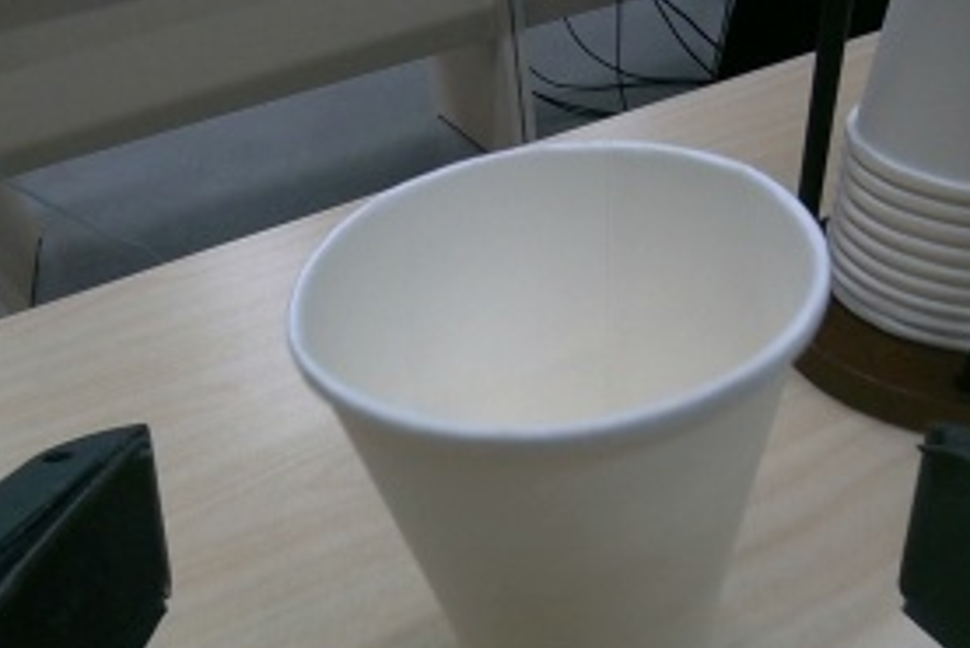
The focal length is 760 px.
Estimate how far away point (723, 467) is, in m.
0.097
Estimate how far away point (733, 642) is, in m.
0.154
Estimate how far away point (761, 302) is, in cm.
11.8
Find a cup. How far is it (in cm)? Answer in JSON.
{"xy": [558, 313], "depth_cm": 15.1}
